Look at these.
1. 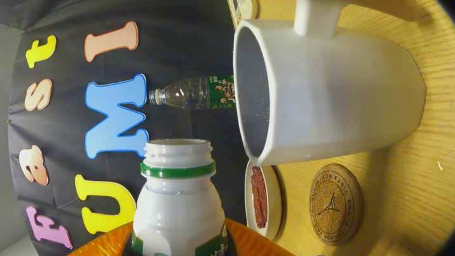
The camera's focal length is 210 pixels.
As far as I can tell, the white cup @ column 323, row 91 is 66 mm from the camera.
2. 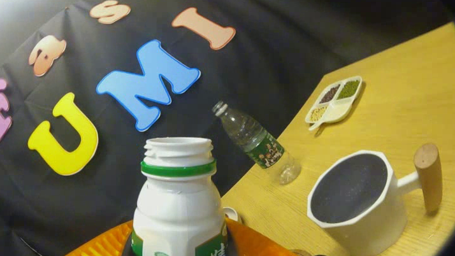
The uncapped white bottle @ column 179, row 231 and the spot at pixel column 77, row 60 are 963 mm apart.
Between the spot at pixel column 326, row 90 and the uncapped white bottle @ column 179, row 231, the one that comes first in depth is the uncapped white bottle @ column 179, row 231.
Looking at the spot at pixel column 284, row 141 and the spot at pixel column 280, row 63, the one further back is the spot at pixel column 280, row 63.
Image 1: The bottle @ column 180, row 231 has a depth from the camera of 86 mm.
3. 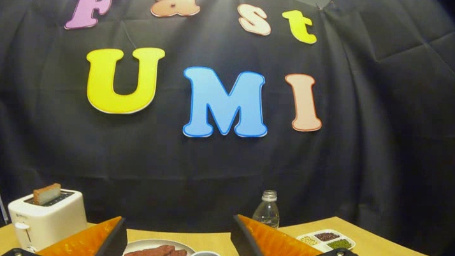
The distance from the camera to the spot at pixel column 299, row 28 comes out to 1003 mm.
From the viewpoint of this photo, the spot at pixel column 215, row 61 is 825 mm away.
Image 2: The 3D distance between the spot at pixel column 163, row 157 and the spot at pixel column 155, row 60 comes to 812 mm.
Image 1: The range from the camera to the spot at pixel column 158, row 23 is 764 mm.
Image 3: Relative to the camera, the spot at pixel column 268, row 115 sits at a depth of 865 mm.
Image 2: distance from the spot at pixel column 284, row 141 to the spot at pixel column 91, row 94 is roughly 729 mm
